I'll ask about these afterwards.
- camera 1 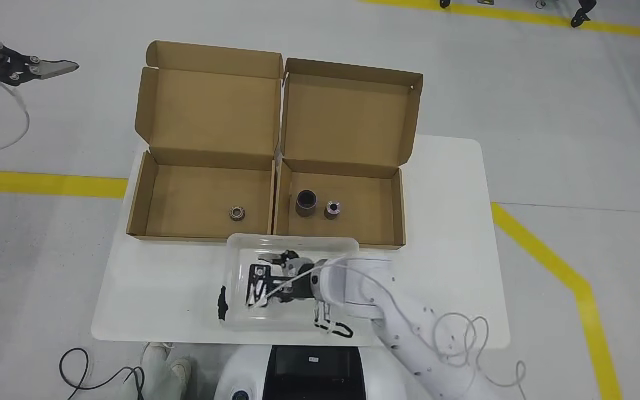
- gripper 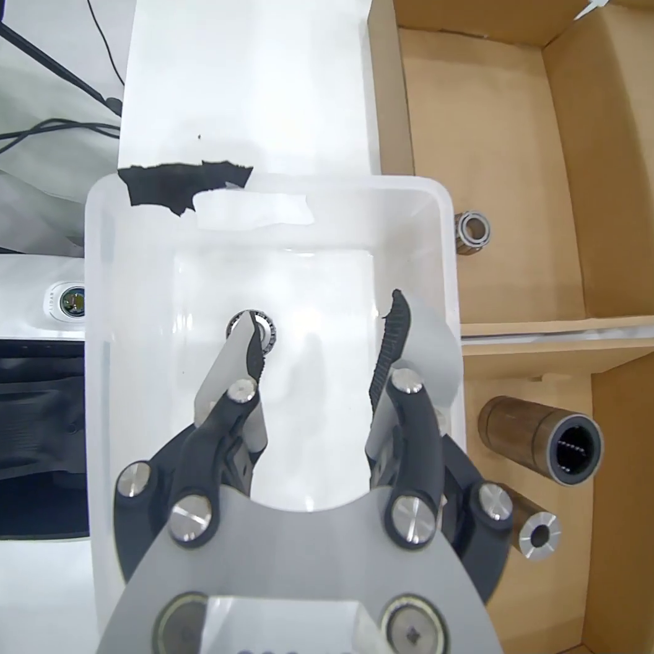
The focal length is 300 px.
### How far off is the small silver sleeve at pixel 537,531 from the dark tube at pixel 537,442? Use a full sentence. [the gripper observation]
Measured point to point, the dark tube at pixel 537,442 and the small silver sleeve at pixel 537,531 are 7.7 cm apart.

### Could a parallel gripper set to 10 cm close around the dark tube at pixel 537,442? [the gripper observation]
yes

